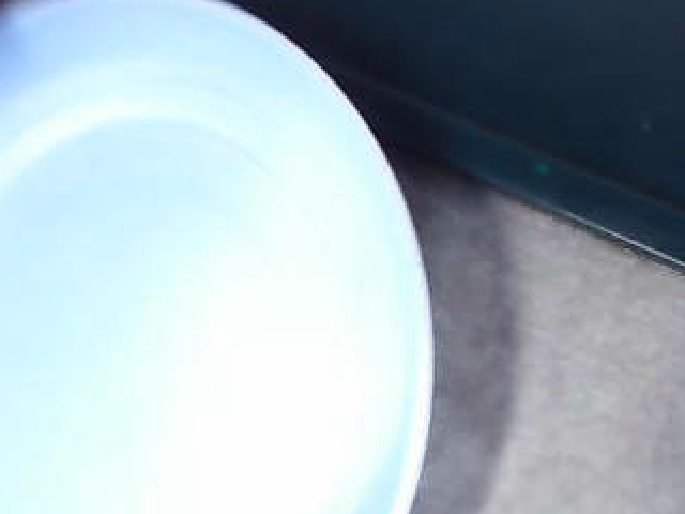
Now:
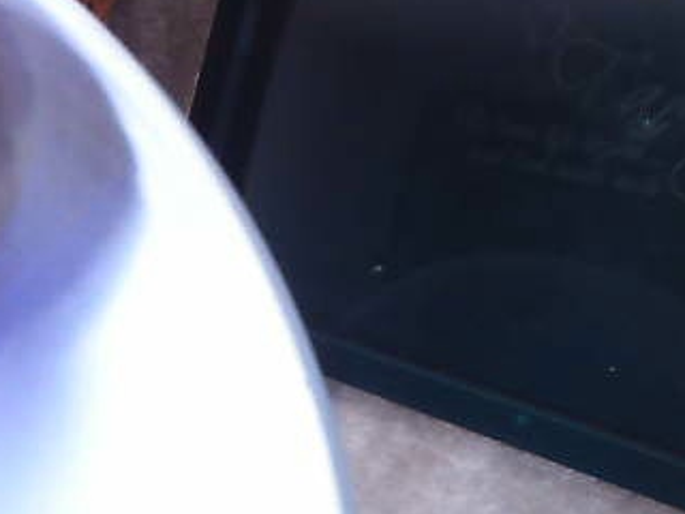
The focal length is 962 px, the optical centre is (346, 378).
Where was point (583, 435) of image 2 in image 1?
[604, 191]
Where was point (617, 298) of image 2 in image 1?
[667, 52]
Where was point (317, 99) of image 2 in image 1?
out of view
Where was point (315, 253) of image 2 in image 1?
out of view
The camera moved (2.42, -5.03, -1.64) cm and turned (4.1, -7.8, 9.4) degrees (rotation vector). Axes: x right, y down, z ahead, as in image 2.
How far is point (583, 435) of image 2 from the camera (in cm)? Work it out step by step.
Same point in image 1: (604, 191)
Lens distortion: small
Corrected for the turn = (604, 191) rotated by (-4.1, 7.8, -9.4) degrees = (715, 203)
Parallax in y = 203 - 435 = -232 px
Pixels from centre = 203 - 378 = -175 px
Depth = (focal length * move down - pixels from centre * move ahead) / parallax = (962 * (-5.03) - (-175) * (-1.64)) / (-232) = (-4838.86 - 287) / (-232) = -5125.86 / (-232) = 22.1 cm
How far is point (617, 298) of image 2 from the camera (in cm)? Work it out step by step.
Same point in image 1: (667, 52)
Lens distortion: small
Corrected for the turn = (667, 52) rotated by (-4.1, 7.8, -9.4) degrees = (755, 52)
Parallax in y = 52 - 298 = -246 px
Pixels from centre = 52 - 378 = -326 px
Depth = (focal length * move down - pixels from centre * move ahead) / parallax = (962 * (-5.03) - (-326) * (-1.64)) / (-246) = (-4838.86 - 534.64) / (-246) = -5373.5 / (-246) = 21.8 cm
